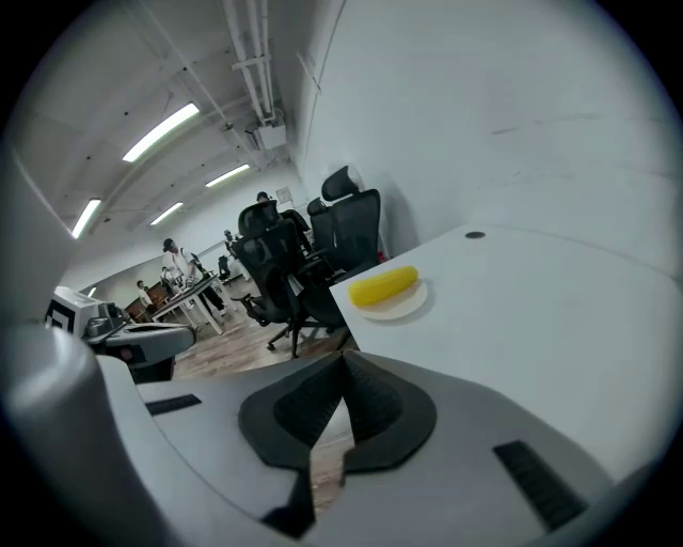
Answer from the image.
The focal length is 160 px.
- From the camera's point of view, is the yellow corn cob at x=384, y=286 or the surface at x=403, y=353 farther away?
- the yellow corn cob at x=384, y=286
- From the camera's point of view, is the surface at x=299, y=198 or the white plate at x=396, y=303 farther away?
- the surface at x=299, y=198
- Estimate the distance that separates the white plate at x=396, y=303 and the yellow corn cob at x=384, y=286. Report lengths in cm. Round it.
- around 4 centimeters
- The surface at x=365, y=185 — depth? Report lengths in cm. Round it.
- around 127 centimeters
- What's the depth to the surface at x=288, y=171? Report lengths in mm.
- around 4389 millimeters
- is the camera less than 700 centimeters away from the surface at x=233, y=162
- yes
